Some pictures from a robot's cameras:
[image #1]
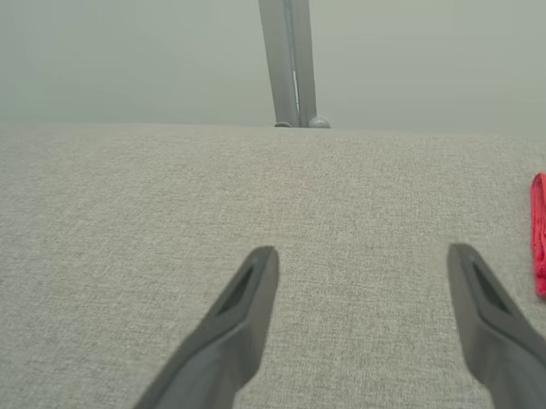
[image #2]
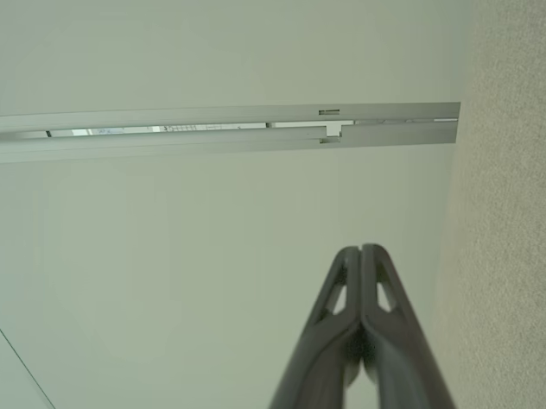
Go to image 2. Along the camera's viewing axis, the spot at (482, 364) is 31.0 centimetres out.
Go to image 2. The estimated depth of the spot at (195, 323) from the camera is 97.6 centimetres.
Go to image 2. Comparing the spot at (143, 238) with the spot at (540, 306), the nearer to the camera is the spot at (540, 306).
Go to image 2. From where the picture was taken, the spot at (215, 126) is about 74.5 centimetres away.
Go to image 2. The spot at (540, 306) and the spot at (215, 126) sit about 60.8 centimetres from each other.
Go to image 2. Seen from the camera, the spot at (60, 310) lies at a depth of 97.2 centimetres.
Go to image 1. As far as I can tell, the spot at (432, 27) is 61.3 centimetres from the camera.
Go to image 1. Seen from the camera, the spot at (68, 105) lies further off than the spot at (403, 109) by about 16.5 centimetres.
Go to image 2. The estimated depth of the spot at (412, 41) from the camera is 65.6 centimetres.
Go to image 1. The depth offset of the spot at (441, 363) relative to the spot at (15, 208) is -15.5 centimetres.
